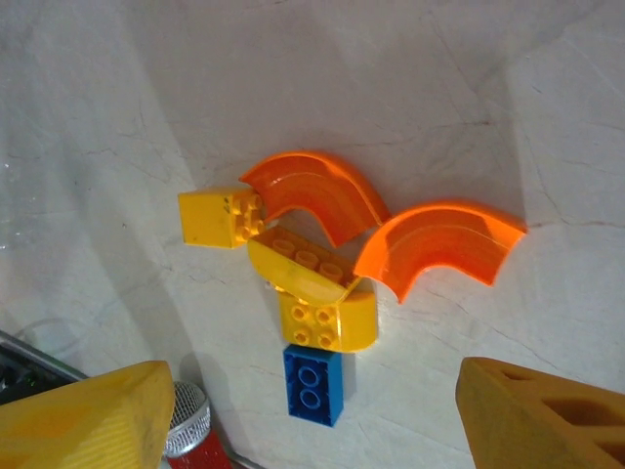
Since the orange arch at <467, 236> won't move, the blue brick at <313, 371> must go to the right in the image to meet it.
To line the yellow lego at <220, 217> up with the gripper, the robot's other arm would have to move it in this image to the right.
